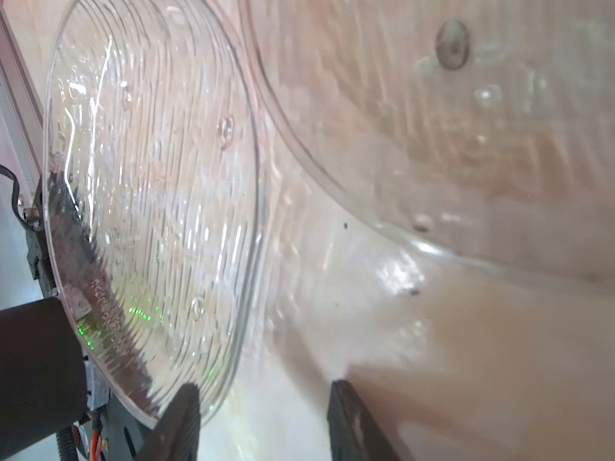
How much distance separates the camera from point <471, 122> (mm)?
75
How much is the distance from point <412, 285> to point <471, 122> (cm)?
3.6
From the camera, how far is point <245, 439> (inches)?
5.1
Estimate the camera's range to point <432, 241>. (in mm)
84
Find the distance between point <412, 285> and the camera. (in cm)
8.8
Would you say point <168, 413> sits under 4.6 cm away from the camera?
No
